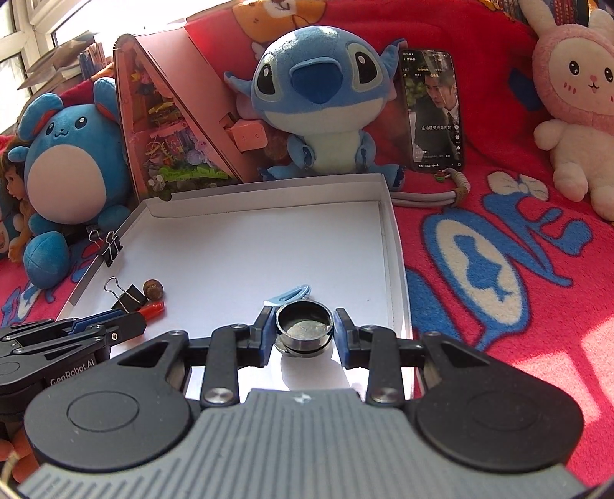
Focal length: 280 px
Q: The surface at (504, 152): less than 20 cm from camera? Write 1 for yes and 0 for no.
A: 0
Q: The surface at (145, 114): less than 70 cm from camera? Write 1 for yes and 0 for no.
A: 1
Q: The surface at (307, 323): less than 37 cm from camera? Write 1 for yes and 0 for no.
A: 1
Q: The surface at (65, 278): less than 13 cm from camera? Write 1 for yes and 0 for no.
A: 0
